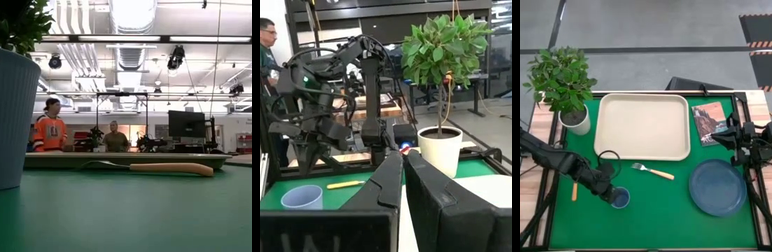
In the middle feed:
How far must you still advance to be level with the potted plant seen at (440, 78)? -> 422 millimetres
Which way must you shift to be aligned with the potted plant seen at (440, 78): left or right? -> Right
